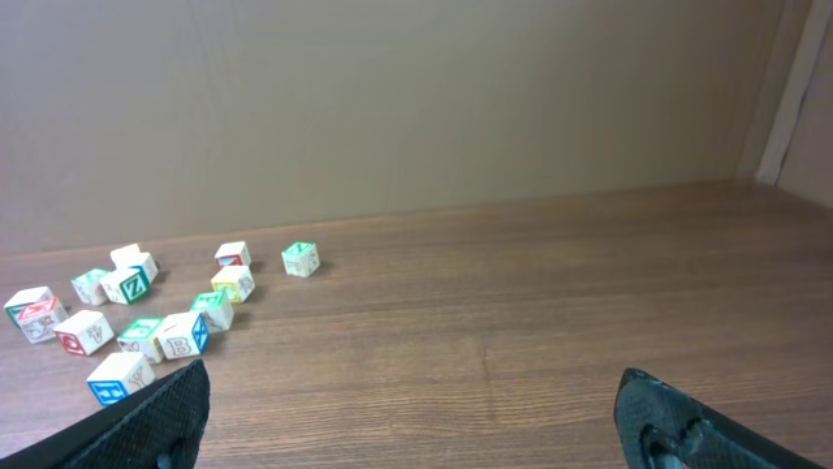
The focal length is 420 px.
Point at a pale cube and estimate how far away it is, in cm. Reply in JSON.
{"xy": [122, 375], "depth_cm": 32.9}
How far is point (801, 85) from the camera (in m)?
0.568
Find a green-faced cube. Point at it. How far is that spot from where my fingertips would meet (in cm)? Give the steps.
Where the fingertips would meet: pixel (411, 388), depth ≈ 9.5 cm
Green-faced cube: pixel (212, 305), depth ≈ 40.7 cm
Forward = object depth − fingertip depth = 40.7 − 9.5 = 31.2 cm
Right of the fingertips ≈ -19.3 cm
Down from the fingertips ≈ 3.5 cm
Straight-line distance = √(forward² + right² + down²) = √(31.2² + (-19.3)² + 3.5²) = 36.9 cm
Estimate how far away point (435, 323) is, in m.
0.399
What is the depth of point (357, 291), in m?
0.458
